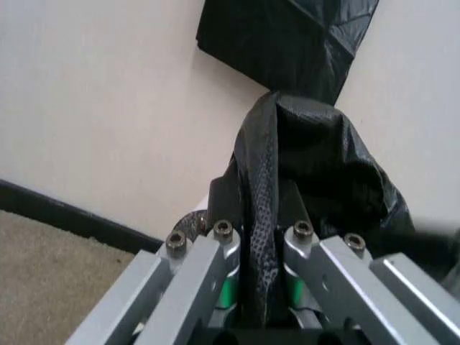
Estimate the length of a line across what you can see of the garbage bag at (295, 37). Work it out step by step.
Physical size ≈ 31.3 cm
Opposite edges: (201, 14), (356, 52)
Size in pixels = √((356 - 201)² + (52 - 14)²) = 160 px
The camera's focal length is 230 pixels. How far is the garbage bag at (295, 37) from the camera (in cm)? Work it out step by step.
Distance from the camera = focal length · physical size / size in pixels = 230 · 31.3 / 160 = 45.0 cm
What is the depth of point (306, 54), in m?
0.44
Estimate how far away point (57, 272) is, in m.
0.47
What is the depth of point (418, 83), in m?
0.52
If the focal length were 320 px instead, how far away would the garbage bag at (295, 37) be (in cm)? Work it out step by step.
Distance from the camera = focal length · physical size / size in pixels = 320 · 31.3 / 160 = 62.6 cm
